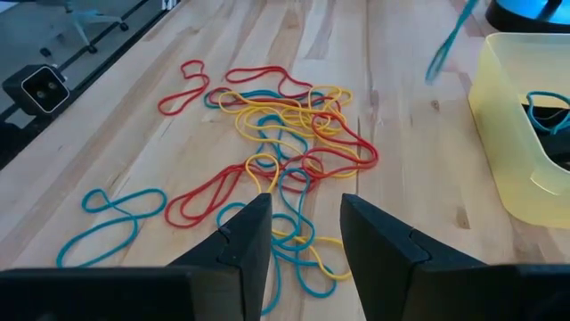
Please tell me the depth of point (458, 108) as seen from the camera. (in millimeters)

~317 millimetres

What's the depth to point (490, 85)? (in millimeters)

~268 millimetres

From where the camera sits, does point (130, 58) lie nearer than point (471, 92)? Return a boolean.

false

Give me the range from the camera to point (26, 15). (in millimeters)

~2684 millimetres

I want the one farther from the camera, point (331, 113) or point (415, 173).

point (331, 113)

